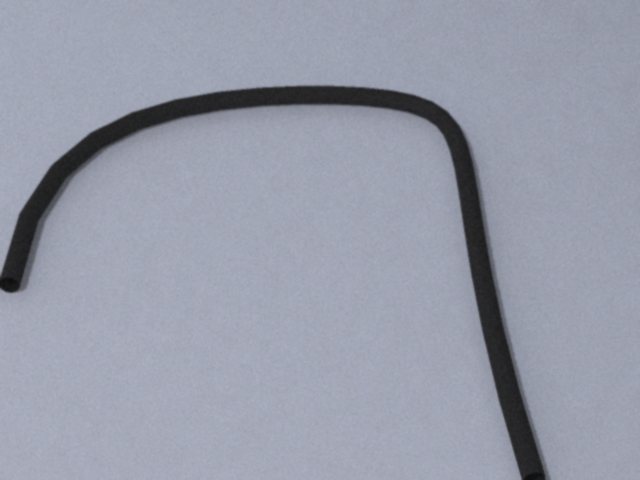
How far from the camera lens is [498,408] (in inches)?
18.58

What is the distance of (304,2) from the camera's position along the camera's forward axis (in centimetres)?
62.5

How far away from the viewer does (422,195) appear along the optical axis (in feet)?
1.778

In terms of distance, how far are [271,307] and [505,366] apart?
7.3cm

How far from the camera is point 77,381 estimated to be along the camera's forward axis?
1.560 ft

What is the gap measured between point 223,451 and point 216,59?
0.606ft

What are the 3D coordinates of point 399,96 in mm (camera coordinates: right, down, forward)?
(27, -49, 572)

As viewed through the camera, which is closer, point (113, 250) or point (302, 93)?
point (113, 250)

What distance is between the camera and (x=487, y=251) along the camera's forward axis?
0.515m

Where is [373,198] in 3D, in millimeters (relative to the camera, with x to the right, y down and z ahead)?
(17, -13, 540)

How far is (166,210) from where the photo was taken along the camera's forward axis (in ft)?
1.748

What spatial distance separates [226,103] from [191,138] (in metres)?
0.019

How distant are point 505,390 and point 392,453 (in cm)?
3.7

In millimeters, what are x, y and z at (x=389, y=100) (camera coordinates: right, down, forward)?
(24, -47, 572)

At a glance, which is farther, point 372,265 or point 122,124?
point 122,124

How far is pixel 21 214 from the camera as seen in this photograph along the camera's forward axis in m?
0.521

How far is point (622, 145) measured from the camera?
0.565 metres

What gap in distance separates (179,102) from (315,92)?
46 millimetres

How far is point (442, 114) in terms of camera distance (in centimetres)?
56.5

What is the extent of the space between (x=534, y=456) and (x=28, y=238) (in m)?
0.169

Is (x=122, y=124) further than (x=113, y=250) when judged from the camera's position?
Yes
